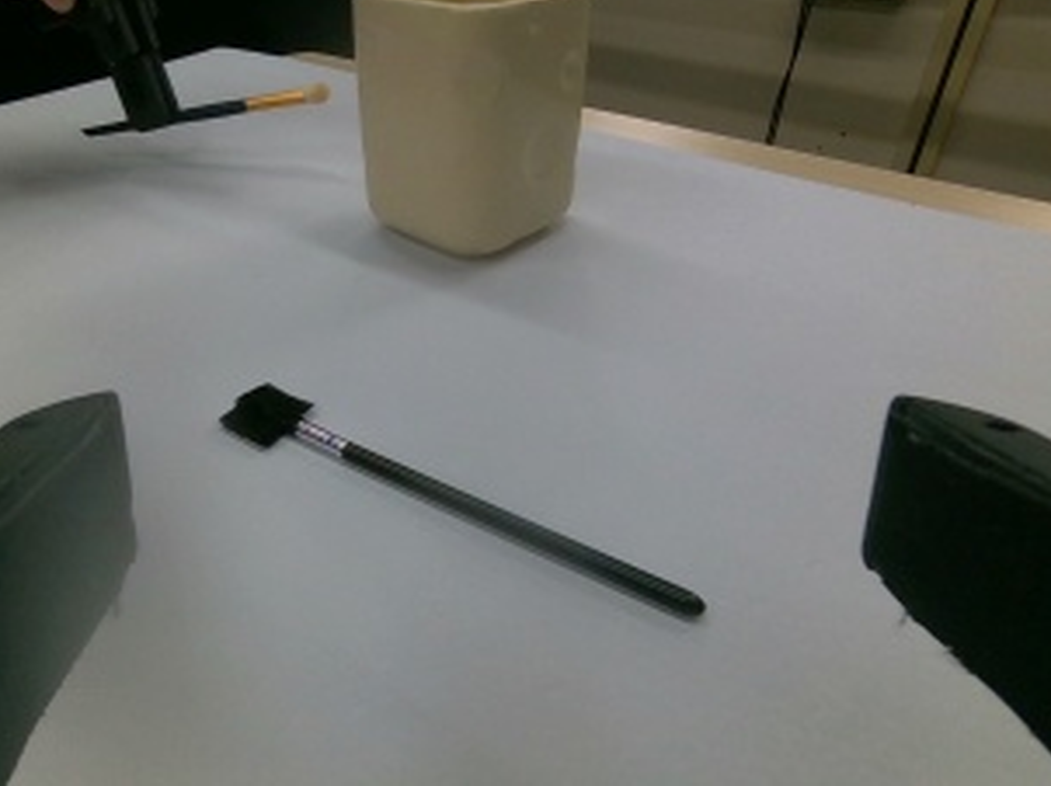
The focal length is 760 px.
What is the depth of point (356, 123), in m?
0.517
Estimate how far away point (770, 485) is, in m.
0.232
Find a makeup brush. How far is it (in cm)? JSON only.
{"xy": [311, 95], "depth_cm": 50.6}
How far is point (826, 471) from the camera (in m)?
0.236
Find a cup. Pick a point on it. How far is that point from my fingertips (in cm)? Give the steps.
Where the fingertips would meet: at (486, 410), depth: about 11.2 cm
Cup: at (471, 29), depth: about 28.7 cm
Ahead = object depth - fingertip depth = 28.7 - 11.2 = 17.5 cm
Right of the fingertips: about 0.8 cm
Down from the fingertips: about -13.5 cm
Distance = sqrt(ahead^2 + right^2 + down^2) = sqrt(17.5^2 + 0.8^2 + (-13.5)^2) = 22.1 cm
